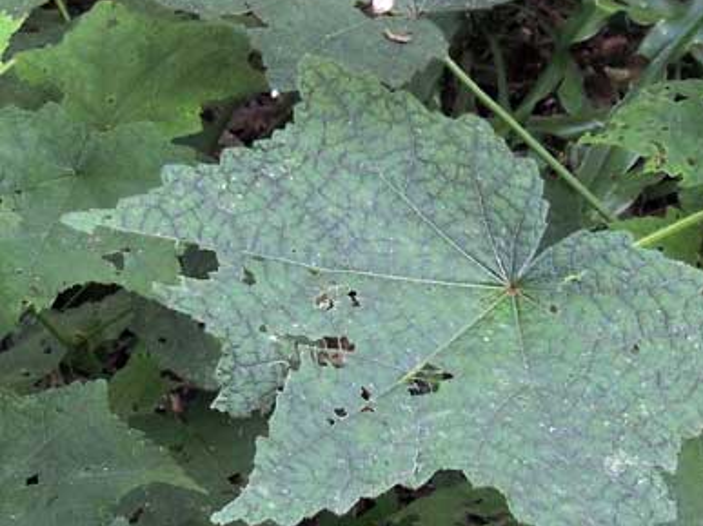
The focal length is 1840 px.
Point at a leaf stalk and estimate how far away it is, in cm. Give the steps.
Location: (529, 140)
Edges: (445, 58), (613, 220)
Size in the image = sqrt((613 - 445)^2 + (220 - 58)^2) = 233 px
Real size: about 7.1 cm
Depth = focal length * real size / size in the image = 1840 * 7.1 / 233 = 56.1 cm
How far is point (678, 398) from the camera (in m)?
0.452
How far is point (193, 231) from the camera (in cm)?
46.5
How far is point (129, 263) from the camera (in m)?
0.534
